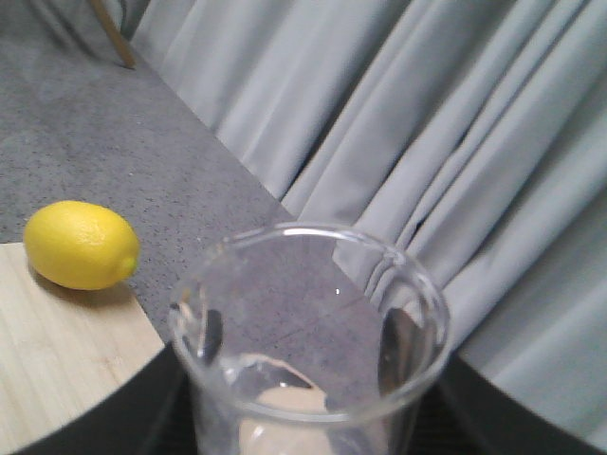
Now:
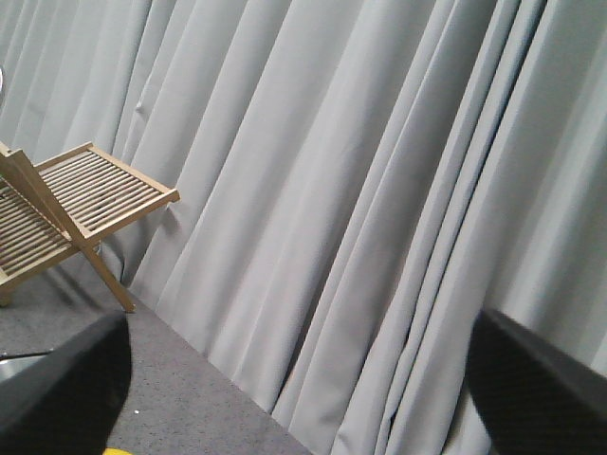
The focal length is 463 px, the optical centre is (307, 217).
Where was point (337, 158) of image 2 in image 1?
out of view
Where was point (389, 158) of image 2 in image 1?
out of view
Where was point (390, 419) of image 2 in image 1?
[417, 223]
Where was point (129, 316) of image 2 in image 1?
[128, 72]
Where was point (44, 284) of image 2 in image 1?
[30, 17]
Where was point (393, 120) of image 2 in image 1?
out of view
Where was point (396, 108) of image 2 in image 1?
out of view
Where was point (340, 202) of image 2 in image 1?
out of view
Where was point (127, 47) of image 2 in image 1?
out of view
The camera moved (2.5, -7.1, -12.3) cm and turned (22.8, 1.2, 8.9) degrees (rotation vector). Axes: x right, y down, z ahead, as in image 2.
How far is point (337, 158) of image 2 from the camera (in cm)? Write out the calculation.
Match in image 1: out of view, so can't triangulate
Estimated depth ≈ 80.0 cm
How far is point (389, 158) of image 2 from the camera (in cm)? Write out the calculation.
Match in image 1: out of view, so can't triangulate
Estimated depth ≈ 73.4 cm
